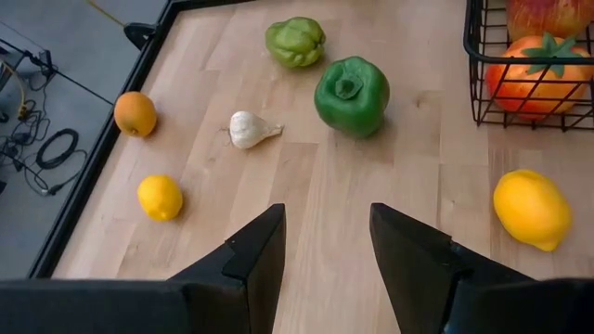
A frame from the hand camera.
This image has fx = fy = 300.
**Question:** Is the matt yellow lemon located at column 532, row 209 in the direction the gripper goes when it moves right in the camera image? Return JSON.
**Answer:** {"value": "yes"}

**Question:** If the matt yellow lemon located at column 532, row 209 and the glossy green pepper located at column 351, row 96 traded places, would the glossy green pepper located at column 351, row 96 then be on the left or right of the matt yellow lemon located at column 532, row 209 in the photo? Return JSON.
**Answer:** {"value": "right"}

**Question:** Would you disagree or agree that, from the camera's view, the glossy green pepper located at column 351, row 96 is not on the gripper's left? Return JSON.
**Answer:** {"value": "agree"}

